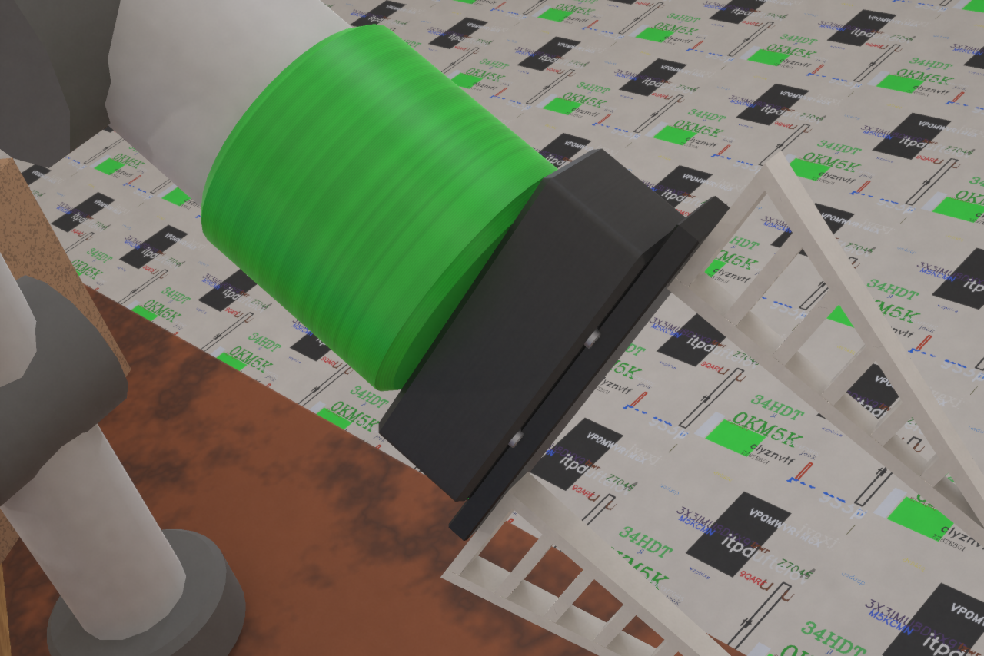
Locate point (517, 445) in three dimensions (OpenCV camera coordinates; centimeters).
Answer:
(0.6, 2.7, 32.0)

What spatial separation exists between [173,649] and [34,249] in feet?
0.96

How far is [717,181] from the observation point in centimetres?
202.5

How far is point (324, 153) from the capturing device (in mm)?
297

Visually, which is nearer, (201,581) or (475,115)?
(475,115)

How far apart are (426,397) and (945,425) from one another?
0.12 meters

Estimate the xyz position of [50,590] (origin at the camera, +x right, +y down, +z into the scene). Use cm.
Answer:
(-24.8, 14.7, 77.9)

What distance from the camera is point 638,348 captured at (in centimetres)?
178.2

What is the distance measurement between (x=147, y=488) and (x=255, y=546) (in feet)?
0.33

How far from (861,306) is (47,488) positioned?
0.45 metres

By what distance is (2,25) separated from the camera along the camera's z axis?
30.6 centimetres

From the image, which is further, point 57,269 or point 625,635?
point 57,269

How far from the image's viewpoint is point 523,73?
8.017 feet

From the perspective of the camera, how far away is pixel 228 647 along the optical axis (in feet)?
2.29

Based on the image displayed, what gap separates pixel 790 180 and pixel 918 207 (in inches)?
65.24

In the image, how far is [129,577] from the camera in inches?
26.21

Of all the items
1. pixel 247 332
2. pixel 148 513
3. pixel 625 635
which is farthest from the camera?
pixel 247 332

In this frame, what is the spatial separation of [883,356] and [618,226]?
6.0cm

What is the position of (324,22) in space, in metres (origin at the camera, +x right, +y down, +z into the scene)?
(-0.039, -0.070, 0.319)

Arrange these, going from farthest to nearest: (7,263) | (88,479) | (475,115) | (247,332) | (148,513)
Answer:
(247,332) → (7,263) → (148,513) → (88,479) → (475,115)

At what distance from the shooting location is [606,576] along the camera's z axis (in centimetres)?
33.0

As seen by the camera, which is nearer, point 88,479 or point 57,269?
point 88,479

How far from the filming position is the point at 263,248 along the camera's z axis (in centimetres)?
30.8
